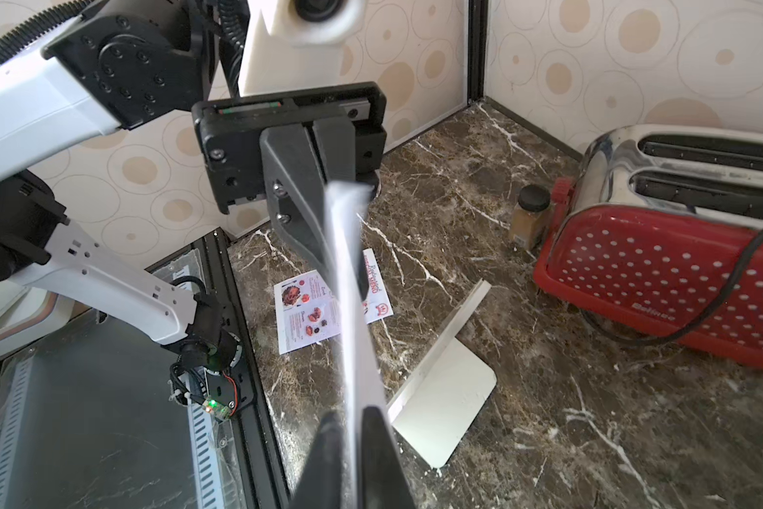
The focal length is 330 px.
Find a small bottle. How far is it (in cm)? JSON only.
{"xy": [531, 213], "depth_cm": 50.5}
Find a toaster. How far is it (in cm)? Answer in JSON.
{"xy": [675, 193], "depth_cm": 35.6}
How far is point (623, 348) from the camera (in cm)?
45.2
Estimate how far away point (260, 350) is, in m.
0.592
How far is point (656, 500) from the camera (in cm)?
36.4
